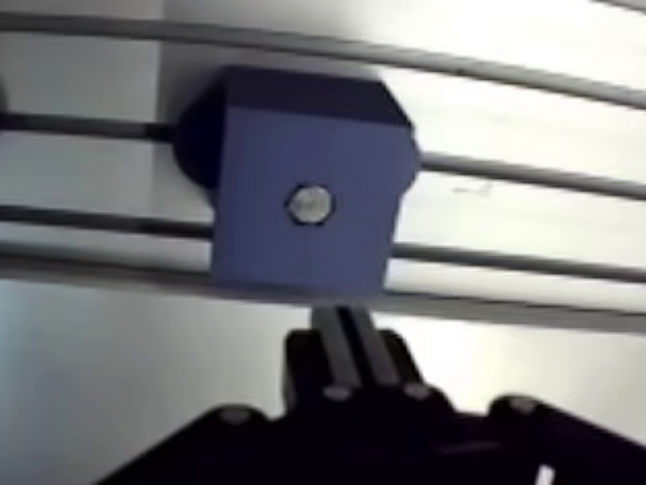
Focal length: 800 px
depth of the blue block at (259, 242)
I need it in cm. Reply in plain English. The blue block at (259, 242) sits about 32.4 cm away.
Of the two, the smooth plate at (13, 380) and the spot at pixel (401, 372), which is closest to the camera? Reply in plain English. It looks like the spot at pixel (401, 372) is nearer.
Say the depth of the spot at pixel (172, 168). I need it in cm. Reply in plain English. Approximately 38.0 cm.
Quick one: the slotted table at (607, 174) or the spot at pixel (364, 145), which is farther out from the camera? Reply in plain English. The slotted table at (607, 174) sits farther back.
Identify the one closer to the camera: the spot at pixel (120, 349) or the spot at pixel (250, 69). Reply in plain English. The spot at pixel (250, 69) is closer to the camera.
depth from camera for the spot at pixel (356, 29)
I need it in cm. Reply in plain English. About 35.8 cm from the camera.
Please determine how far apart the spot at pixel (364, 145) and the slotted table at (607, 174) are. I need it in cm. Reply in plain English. Estimated: 16.5 cm.
